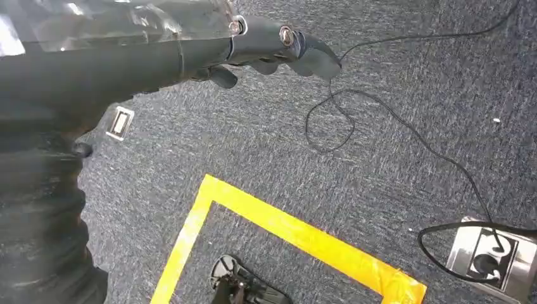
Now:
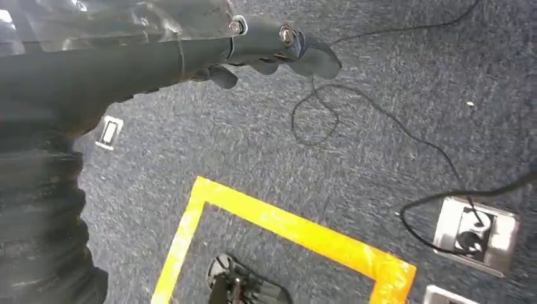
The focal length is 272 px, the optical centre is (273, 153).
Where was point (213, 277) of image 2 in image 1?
[217, 278]
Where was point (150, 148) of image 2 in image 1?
[160, 142]
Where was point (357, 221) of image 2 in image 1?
[367, 233]
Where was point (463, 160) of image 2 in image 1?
[485, 179]
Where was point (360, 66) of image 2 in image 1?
[381, 73]
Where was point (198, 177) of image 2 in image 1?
[206, 175]
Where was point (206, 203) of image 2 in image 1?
[213, 202]
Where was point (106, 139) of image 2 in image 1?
[117, 129]
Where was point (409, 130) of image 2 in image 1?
[428, 143]
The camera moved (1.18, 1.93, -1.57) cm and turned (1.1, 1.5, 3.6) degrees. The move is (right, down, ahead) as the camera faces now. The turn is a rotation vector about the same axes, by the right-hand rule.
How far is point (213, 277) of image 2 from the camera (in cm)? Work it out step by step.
Same point in image 1: (217, 278)
Lens distortion: small
Corrected for the turn = (217, 278) rotated by (-1.1, -1.5, -3.6) degrees = (217, 289)
Shift in y = 289 - 277 = 12 px
Pixels from centre = 289 - 153 = 136 px
Depth = (focal length * move down - pixels from centre * move ahead) / shift = (272 * 1.93 - 136 * (-1.57)) / 12 = (524.96 - (-213.52)) / 12 = 738.48 / 12 = 61.5 cm
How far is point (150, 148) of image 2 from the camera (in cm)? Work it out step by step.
Same point in image 1: (160, 142)
Lens distortion: small
Corrected for the turn = (160, 142) rotated by (-1.1, -1.5, -3.6) degrees = (151, 155)
Shift in y = 155 - 148 = 7 px, too small to triangulate
Depth ≈ 84.7 cm
